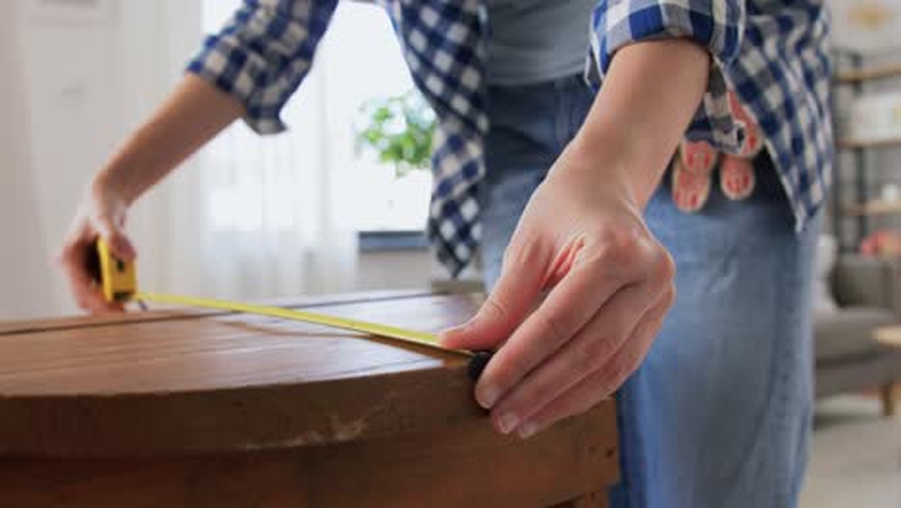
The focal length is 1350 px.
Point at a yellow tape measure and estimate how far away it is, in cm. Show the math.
Location: (126, 291)
Endpoints: (91, 268), (488, 356)
Size in the image = sqrt((488 - 91)**2 + (356 - 268)**2) = 407 px
True size ~ 25.0 cm
Distance from the camera = focal length * true size / size in the image = 1350 * 25.0 / 407 = 82.9 cm
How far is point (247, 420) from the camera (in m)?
0.470
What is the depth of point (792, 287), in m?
0.714
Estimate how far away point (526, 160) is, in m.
0.821
